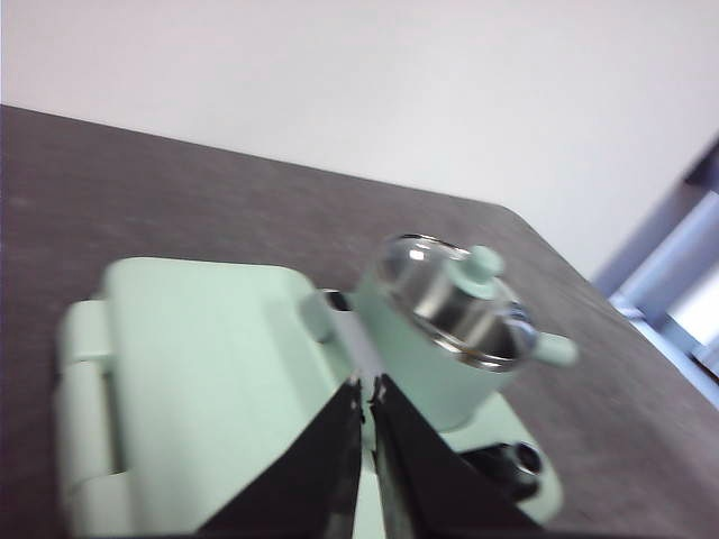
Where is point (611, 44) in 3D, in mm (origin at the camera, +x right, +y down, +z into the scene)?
(464, -430, 976)

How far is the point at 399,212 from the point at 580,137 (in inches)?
20.59

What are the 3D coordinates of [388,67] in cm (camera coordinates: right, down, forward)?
(3.1, -31.6, 79.8)

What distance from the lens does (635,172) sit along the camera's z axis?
1.32 meters

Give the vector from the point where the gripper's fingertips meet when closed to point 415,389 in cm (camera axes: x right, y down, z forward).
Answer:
(3.5, 6.3, 27.1)

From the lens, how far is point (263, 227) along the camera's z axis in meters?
0.65

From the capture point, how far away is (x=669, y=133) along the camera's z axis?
49.85 inches

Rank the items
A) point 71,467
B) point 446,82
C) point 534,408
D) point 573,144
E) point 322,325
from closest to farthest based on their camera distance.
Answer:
1. point 71,467
2. point 322,325
3. point 534,408
4. point 446,82
5. point 573,144

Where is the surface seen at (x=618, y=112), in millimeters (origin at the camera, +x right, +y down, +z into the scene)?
(551, -347, 1130)

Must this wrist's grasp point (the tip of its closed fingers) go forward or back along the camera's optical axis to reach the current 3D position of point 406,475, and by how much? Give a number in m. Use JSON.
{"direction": "back", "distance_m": 0.044}

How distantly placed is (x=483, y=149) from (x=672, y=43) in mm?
452

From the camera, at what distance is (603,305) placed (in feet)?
3.20

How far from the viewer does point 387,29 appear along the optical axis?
0.75 m

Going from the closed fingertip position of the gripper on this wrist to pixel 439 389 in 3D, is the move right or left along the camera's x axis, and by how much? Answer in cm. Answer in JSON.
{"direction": "right", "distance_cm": 5.4}

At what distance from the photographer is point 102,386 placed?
0.30 metres

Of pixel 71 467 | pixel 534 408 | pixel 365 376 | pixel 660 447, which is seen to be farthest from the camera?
pixel 660 447

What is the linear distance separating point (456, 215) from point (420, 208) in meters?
0.10

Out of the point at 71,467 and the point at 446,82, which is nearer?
the point at 71,467

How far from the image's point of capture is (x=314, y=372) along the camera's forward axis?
1.195 ft

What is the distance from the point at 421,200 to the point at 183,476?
775 millimetres

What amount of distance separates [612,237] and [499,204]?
52.8cm

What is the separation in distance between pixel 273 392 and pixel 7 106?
522 mm

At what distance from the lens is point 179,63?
2.147ft

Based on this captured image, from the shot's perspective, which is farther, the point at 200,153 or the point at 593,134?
the point at 593,134

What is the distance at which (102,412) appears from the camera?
0.29 meters

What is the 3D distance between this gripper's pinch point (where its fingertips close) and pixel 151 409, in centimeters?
21.0

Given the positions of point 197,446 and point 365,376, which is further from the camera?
point 365,376
